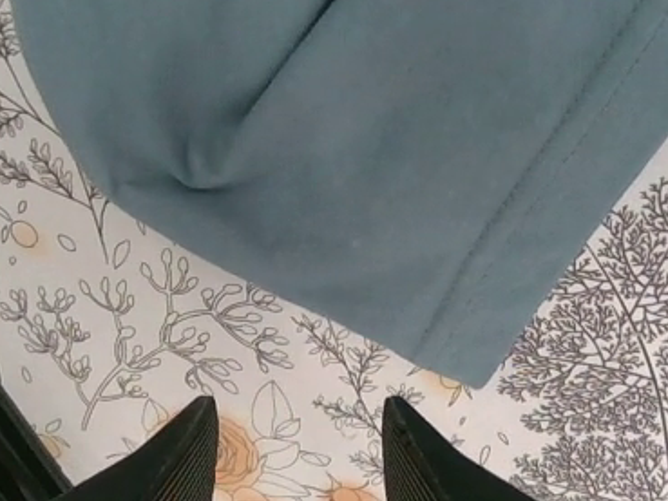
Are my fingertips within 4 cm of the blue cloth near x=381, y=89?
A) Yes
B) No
B

